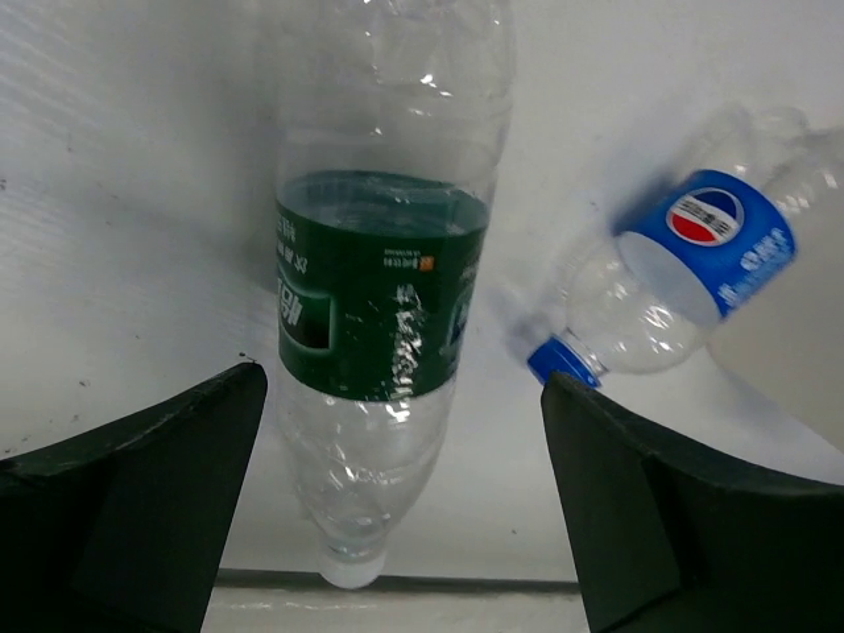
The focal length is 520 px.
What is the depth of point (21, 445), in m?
0.183
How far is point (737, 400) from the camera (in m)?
0.373
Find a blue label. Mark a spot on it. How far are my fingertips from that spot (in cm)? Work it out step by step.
Where the fingertips would meet: at (400, 379), depth ~ 14.9 cm
Blue label: at (716, 223), depth ~ 20.3 cm
Ahead = object depth - fingertip depth = 20.3 - 14.9 = 5.4 cm
Right of the fingertips ~ 12.2 cm
Down from the fingertips ~ -5.5 cm
Total distance = sqrt(ahead**2 + right**2 + down**2) = sqrt(5.4**2 + 12.2**2 + (-5.5)**2) = 14.4 cm
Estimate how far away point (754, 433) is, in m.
0.411
